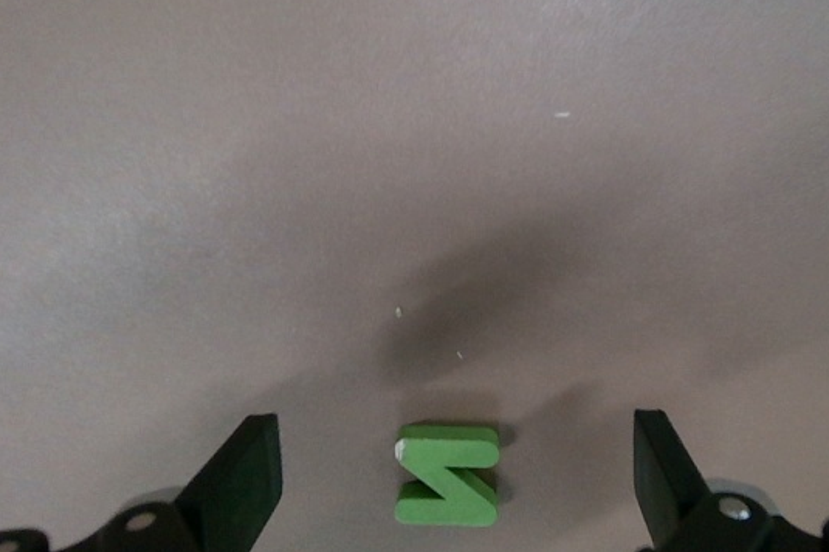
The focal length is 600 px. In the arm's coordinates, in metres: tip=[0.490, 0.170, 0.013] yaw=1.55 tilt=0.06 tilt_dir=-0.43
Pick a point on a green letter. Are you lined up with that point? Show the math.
Green letter: at (448, 473)
Spot straight below the gripper: (462, 389)
Offset right in the image ≈ -0.004 m
Offset up in the image ≈ -0.023 m
Image right, in the arm's axes = (cos(yaw), sin(yaw)) = (cos(1.55), sin(1.55)) = (0.021, 1.000)
Image up, in the arm's axes = (-sin(yaw), cos(yaw)) = (-1.000, 0.021)
Move = offset right × image right + offset up × image up = -0.004 × (0.021, 1.000) + (-0.023) × (-1.000, 0.021) = (0.023, -0.004) m
New position = tip + move = (0.490, 0.170) + (0.023, -0.004) = (0.513, 0.166) m
Length of the move = √(0.023² + (-0.004)²) = 0.023 m
Lined up (within 0.02 m)? 0.023 ≥ 0.02, so no
